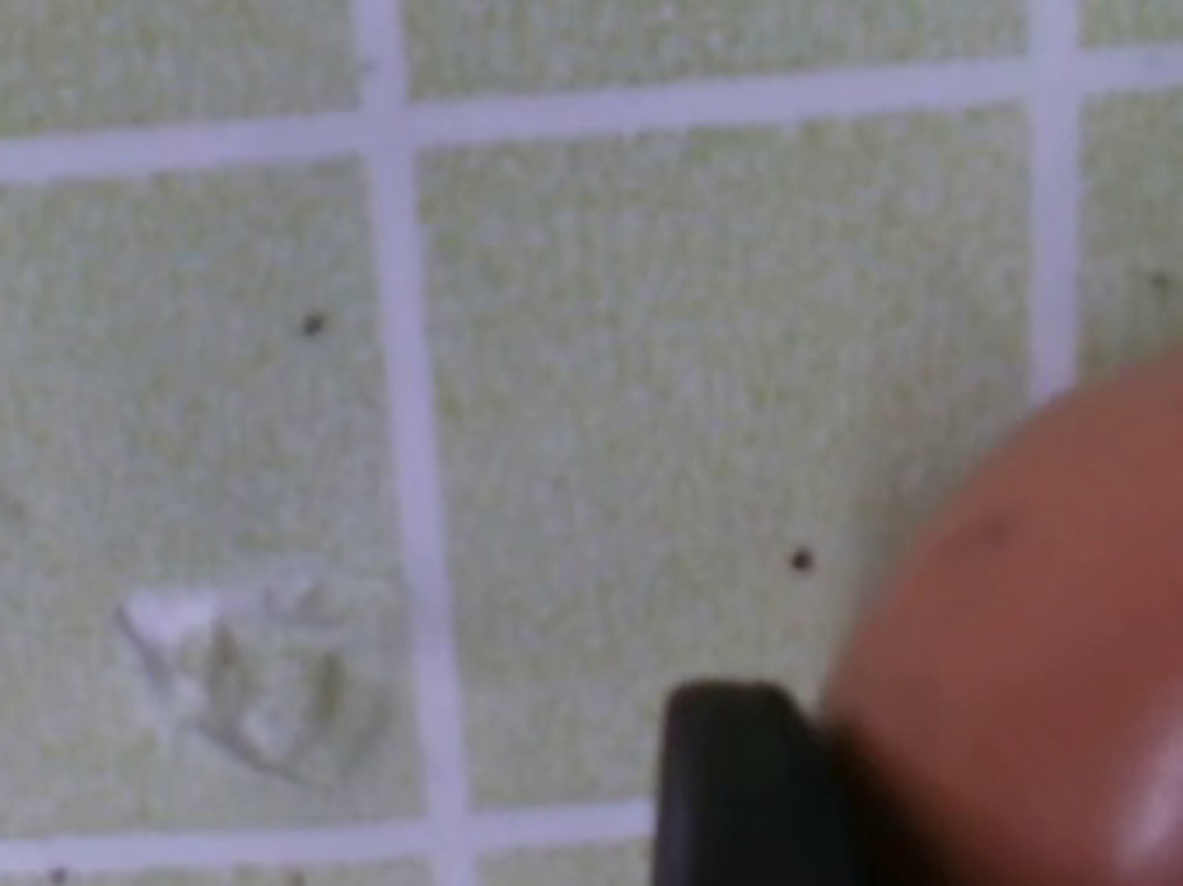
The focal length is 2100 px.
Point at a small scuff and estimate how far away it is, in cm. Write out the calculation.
Position in the image: (257, 663)
Edges: (141, 674), (393, 674)
Apparent span = 393 - 141 = 252 px
Actual span ≈ 1.7 cm
Depth = focal length · actual span / apparent span = 2100 · 1.7 / 252 = 14.2 cm
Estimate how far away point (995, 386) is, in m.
0.135
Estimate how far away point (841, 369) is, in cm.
13.5
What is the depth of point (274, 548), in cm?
14.0
